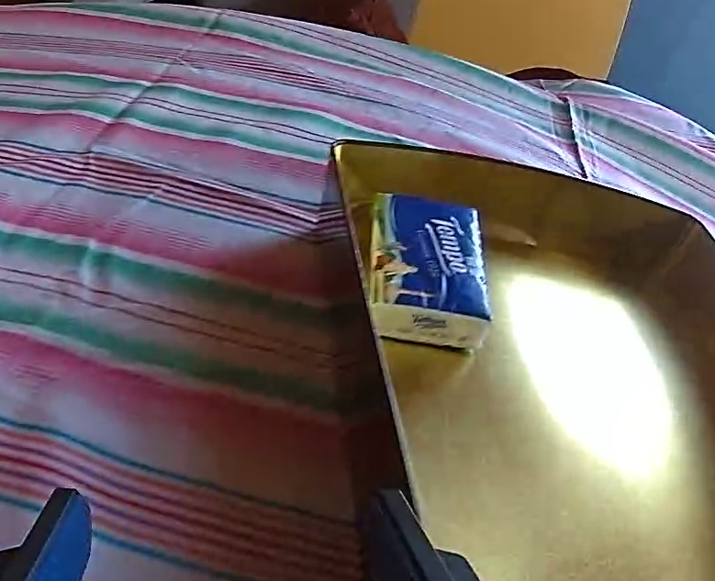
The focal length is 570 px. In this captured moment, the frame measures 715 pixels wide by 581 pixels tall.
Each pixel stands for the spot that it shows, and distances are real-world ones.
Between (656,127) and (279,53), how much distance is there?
41.1 centimetres

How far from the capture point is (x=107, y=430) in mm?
186

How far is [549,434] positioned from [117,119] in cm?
31.2

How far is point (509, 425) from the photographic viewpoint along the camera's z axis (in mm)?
244

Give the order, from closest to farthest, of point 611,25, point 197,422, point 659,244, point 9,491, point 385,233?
point 9,491
point 197,422
point 385,233
point 659,244
point 611,25

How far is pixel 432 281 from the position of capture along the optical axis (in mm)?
243

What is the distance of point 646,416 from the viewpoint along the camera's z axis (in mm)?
276

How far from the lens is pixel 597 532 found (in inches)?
8.53

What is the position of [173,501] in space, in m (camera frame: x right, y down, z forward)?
(-0.061, 0.072, 0.176)

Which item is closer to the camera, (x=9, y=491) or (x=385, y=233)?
(x=9, y=491)

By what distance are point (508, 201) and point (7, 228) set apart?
0.276 m

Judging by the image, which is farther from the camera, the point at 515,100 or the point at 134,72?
the point at 515,100

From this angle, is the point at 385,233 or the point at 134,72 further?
the point at 134,72

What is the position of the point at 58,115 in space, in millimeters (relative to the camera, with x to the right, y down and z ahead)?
(-191, -122, 323)

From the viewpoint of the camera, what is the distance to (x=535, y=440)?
0.794 feet

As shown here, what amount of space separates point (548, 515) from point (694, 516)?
0.100 meters

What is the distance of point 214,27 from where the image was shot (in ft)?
1.511

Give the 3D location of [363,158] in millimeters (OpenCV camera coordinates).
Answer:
(5, -67, 285)

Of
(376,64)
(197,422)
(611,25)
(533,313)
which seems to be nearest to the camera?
(197,422)

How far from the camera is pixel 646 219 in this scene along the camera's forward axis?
13.56 inches

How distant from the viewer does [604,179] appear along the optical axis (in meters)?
0.470

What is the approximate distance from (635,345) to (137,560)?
293 millimetres

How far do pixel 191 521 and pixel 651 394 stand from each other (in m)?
0.255
